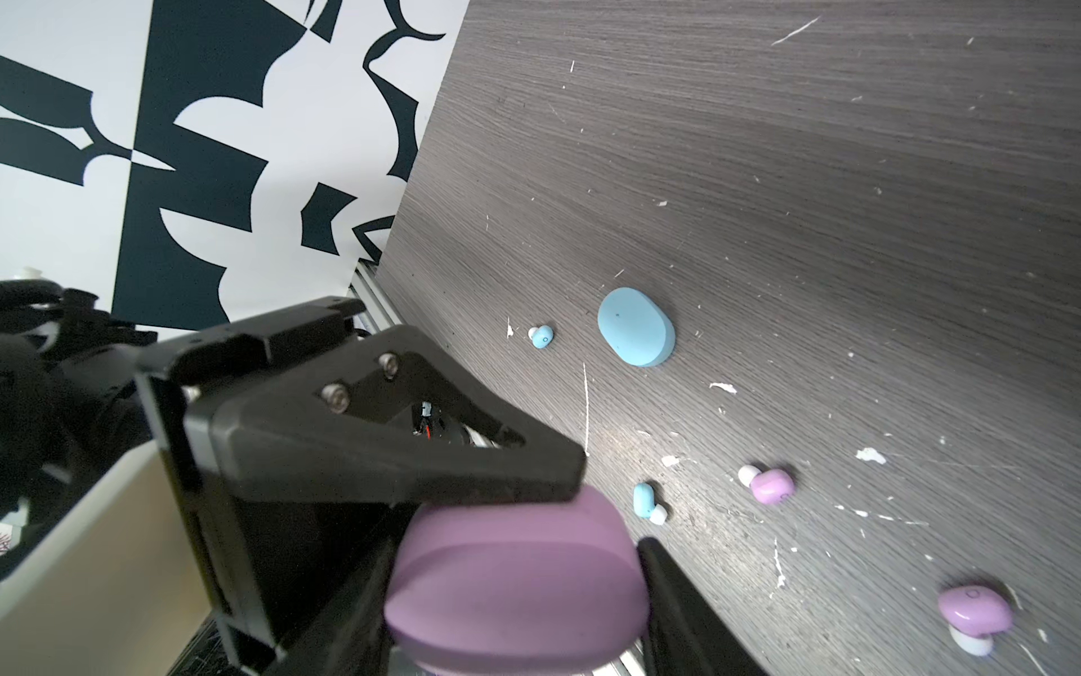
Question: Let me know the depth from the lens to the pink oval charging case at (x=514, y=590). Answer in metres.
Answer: 0.08 metres

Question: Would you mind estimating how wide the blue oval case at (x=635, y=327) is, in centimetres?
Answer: 4 centimetres

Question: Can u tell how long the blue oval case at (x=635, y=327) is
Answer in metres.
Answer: 0.06 metres

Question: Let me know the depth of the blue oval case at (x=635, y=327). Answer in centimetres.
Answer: 27 centimetres

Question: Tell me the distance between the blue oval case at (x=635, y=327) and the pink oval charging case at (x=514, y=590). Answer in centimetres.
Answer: 22 centimetres

